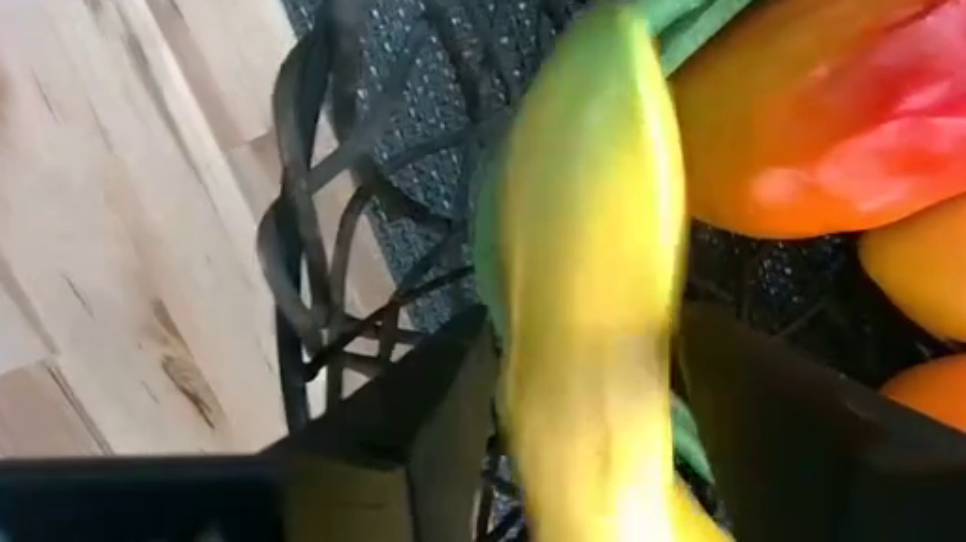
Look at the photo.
### Are the gripper and the red-yellow pepper at (940,53) aligned to within 39 mm? Return a boolean.
false

### How far am I from the yellow banana at (584,223), measured at the fingertips?
22 mm

### Tell me how much farther the gripper must advance to line up with the red-yellow pepper at (940,53).
24 mm

